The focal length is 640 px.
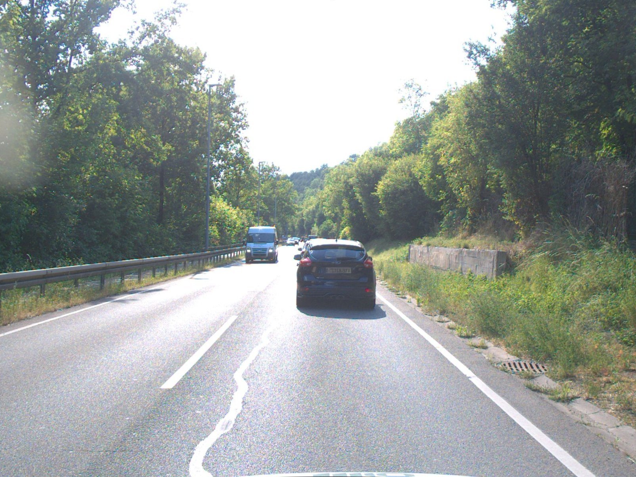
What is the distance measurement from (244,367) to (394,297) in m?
9.88

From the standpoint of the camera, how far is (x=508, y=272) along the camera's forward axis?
16347mm

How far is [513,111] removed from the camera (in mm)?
17868

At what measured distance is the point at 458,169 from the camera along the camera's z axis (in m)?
28.1

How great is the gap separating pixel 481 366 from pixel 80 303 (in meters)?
10.2

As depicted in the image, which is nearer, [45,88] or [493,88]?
[493,88]

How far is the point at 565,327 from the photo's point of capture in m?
8.85

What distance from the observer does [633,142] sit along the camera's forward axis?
20388 mm

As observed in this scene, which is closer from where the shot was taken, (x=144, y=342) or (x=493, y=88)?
(x=144, y=342)

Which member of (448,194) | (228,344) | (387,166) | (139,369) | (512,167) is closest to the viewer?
(139,369)

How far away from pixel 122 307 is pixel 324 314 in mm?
4685

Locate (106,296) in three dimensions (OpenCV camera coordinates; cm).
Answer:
(-540, 141, 1647)

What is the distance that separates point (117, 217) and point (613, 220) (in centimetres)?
2176

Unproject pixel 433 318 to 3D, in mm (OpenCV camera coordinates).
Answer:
(2211, 1468, 12232)

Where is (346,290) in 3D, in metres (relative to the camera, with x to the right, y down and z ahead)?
(0.61, 1.05, 13.55)

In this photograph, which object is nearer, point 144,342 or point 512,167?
point 144,342

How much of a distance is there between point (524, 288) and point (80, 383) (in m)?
9.64

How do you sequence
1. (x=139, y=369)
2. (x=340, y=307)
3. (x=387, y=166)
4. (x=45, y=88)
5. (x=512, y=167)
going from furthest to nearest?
(x=387, y=166) > (x=45, y=88) > (x=512, y=167) > (x=340, y=307) > (x=139, y=369)

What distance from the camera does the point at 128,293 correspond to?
57.5ft

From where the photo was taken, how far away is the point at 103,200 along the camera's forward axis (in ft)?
85.2

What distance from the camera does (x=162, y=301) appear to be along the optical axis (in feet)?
50.4

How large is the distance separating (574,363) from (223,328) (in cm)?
554

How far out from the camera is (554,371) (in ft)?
24.4
